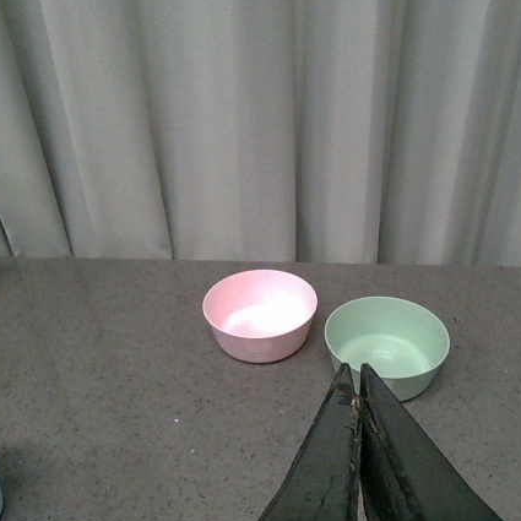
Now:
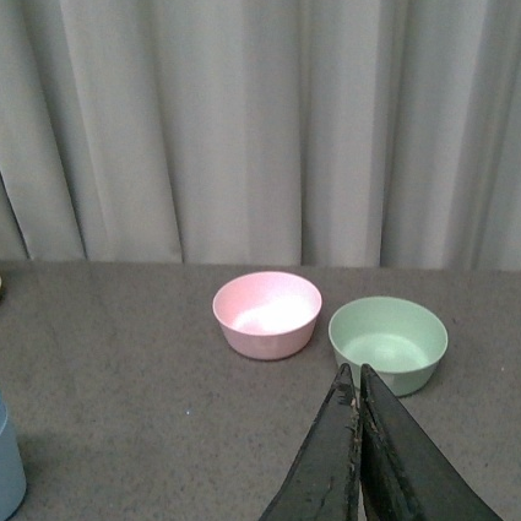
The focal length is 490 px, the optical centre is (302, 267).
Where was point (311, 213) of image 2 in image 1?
[306, 208]
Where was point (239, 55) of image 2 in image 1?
[229, 41]
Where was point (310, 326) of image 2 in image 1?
[305, 327]
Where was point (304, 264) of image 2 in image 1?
[299, 260]
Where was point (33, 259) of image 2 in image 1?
[16, 255]
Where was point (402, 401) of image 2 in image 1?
[402, 404]
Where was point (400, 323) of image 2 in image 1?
[399, 323]
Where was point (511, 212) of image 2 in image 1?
[514, 206]
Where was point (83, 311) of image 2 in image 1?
[68, 312]
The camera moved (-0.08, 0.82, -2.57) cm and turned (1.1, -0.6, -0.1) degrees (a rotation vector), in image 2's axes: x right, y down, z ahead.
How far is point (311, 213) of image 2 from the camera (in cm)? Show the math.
In image 1: (306, 208)
Lens distortion: small
Corrected for the turn = (306, 208) rotated by (-1.1, 0.6, 0.1) degrees = (311, 218)
Disparity in y = 218 - 213 = 5 px, too small to triangulate
Estimated depth ≈ 69.2 cm
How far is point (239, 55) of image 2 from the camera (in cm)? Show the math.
In image 1: (229, 41)
Lens distortion: small
Corrected for the turn = (229, 41) rotated by (-1.1, 0.6, 0.1) degrees = (235, 53)
Disparity in x = 235 - 239 = -4 px, too small to triangulate
Estimated depth ≈ 54.8 cm
